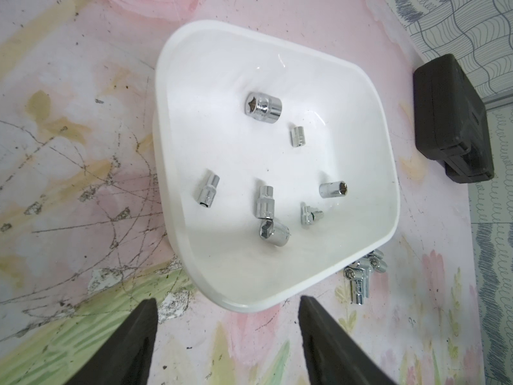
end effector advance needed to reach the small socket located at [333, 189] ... 16 centimeters
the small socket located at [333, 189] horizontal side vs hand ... right
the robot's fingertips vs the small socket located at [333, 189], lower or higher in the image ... lower
